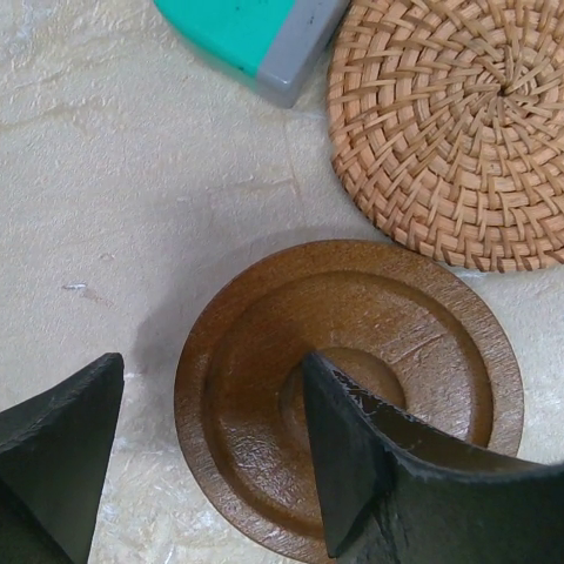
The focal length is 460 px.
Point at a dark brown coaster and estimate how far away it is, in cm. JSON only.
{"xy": [376, 306], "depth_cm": 14.3}
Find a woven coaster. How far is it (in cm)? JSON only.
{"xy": [468, 106], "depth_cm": 13.6}
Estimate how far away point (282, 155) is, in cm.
14.8
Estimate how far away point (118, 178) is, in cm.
15.6
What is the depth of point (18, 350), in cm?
17.0
